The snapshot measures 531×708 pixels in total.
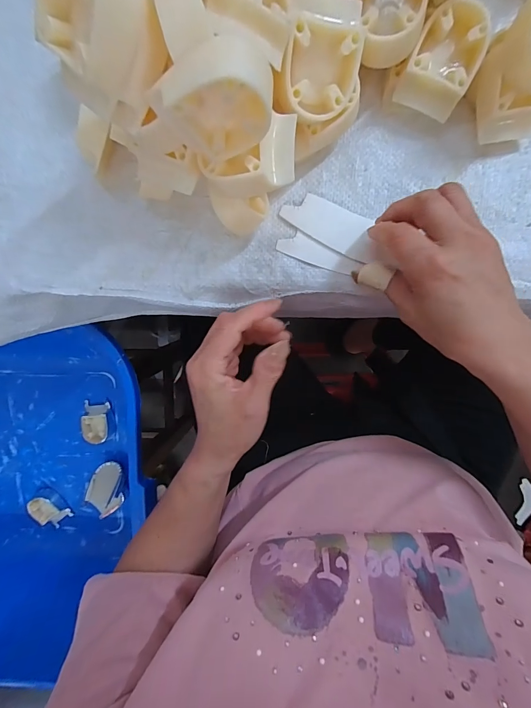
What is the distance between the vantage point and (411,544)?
219 mm

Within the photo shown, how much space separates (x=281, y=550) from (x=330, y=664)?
6.3 centimetres

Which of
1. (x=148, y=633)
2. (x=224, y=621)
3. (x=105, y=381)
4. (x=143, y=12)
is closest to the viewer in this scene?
(x=143, y=12)

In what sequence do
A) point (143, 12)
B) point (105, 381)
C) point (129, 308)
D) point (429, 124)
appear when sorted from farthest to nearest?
point (105, 381) > point (129, 308) > point (429, 124) > point (143, 12)

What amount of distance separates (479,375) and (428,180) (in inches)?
6.33

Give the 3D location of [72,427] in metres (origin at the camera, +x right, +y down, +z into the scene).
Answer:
(-0.335, 0.127, 0.589)

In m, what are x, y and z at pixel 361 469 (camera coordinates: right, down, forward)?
(0.080, 0.097, 0.285)

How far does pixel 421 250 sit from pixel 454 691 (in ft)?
0.76

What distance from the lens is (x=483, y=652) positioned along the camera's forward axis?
17.3cm

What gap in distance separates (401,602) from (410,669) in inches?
1.15

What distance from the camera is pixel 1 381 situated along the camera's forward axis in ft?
1.92

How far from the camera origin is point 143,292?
29.7 centimetres

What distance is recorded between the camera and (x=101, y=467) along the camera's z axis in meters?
0.56

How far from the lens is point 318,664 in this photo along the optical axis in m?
0.18

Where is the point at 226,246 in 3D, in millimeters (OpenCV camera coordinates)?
(-33, -91, 286)

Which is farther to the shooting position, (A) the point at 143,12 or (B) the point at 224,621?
(B) the point at 224,621

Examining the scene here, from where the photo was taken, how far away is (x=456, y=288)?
0.20 metres

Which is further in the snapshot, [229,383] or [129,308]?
[129,308]

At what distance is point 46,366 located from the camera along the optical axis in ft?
1.87

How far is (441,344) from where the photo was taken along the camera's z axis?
22.6 centimetres

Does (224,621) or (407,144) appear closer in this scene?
(224,621)

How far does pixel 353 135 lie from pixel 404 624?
0.34 meters

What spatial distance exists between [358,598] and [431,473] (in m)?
0.13
